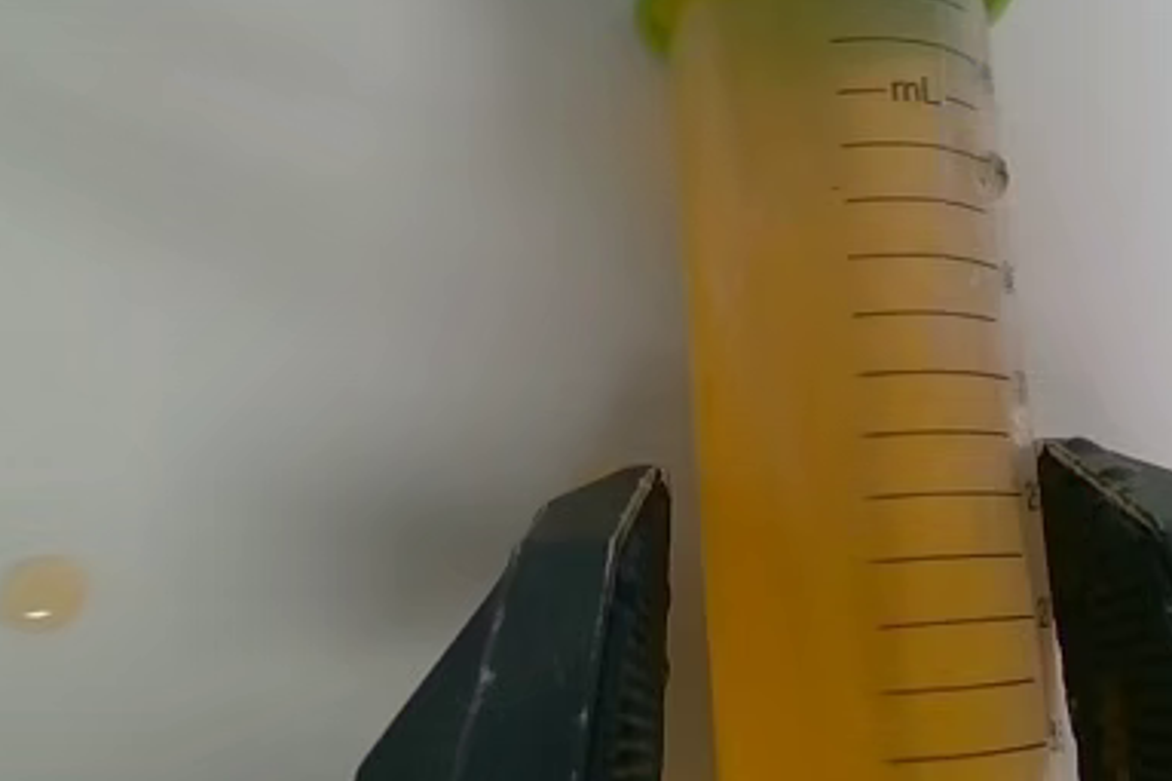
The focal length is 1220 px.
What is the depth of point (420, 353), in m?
0.120
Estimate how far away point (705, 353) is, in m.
0.101
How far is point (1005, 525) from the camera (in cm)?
9.3
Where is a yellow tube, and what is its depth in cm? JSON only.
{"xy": [882, 647], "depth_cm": 8.8}
